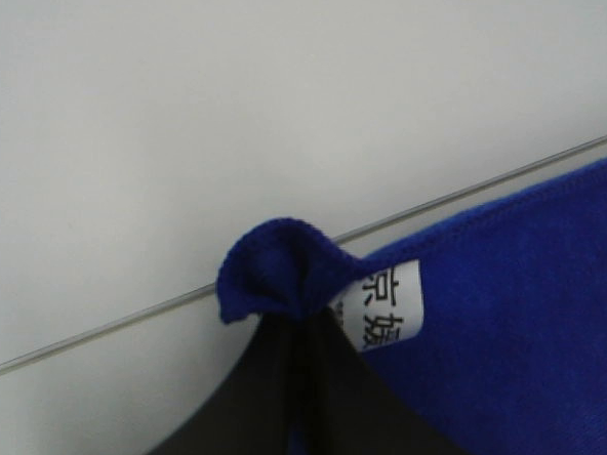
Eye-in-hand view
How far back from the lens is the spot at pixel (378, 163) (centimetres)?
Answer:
23.0 centimetres.
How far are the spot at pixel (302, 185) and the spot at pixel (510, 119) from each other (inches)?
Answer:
4.2 inches.
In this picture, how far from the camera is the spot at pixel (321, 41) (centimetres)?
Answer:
26.0 centimetres.
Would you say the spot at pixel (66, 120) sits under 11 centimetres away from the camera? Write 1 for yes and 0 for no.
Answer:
0
